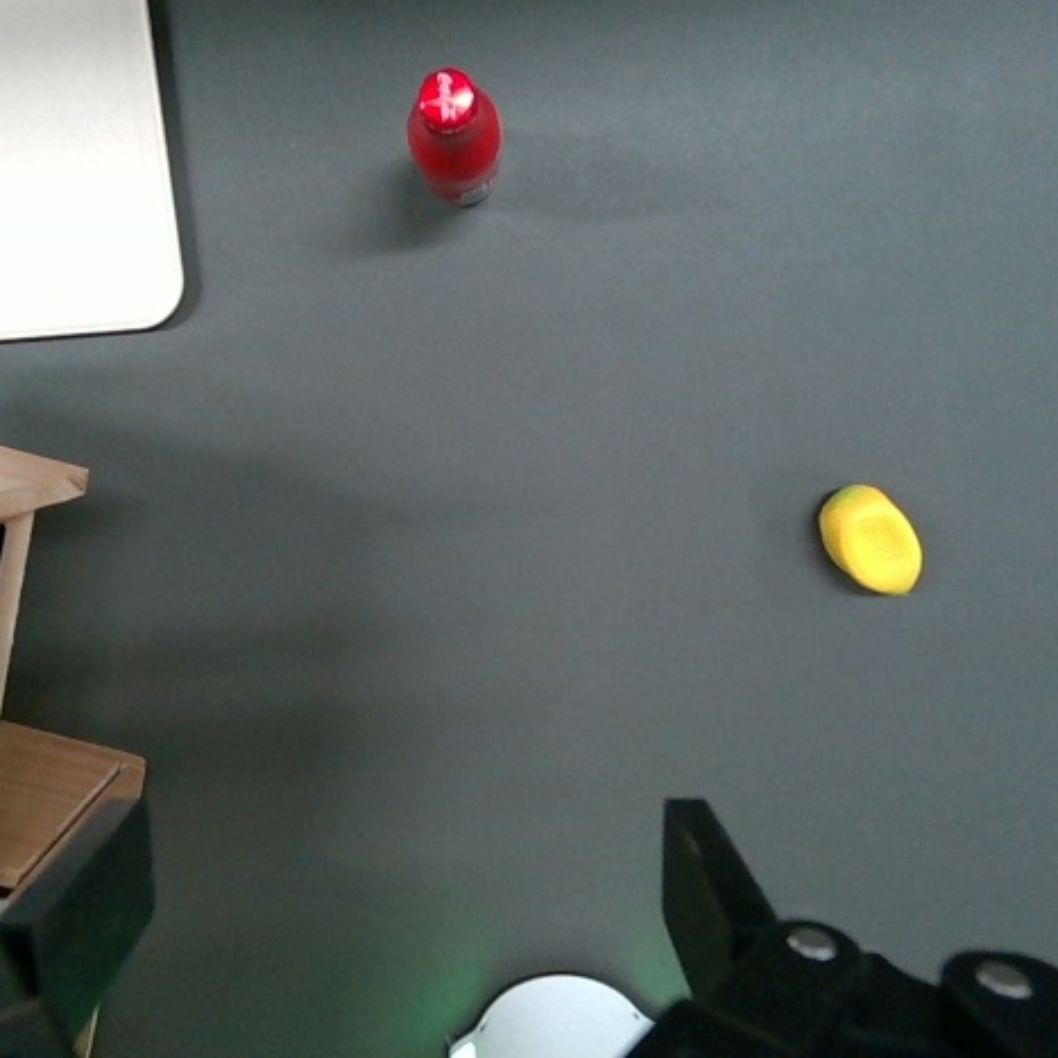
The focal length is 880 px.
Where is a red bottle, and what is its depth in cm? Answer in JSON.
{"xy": [454, 128], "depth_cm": 41.5}
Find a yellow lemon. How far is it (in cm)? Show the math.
Location: (866, 531)
Endpoints: (829, 497), (914, 582)
Size in the image = √((914 − 829)² + (582 − 497)²) = 120 px
Actual size ≈ 8.0 cm
Distance = focal length × actual size ÷ size in the image = 880 × 8.0 ÷ 120 = 58.7 cm
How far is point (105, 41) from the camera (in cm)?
58.1
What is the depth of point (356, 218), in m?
0.600
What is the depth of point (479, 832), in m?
0.692
